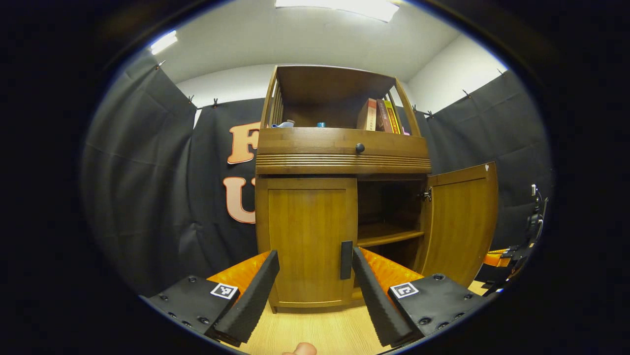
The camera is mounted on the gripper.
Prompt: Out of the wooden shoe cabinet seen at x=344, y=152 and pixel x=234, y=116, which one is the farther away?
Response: pixel x=234, y=116

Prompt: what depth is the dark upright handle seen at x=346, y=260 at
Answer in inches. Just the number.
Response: 14.8

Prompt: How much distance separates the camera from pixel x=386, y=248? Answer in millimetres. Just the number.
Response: 696

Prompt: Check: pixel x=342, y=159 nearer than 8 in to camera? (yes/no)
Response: No.

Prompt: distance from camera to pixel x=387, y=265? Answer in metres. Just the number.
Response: 0.102

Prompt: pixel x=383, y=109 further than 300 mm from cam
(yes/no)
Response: Yes.

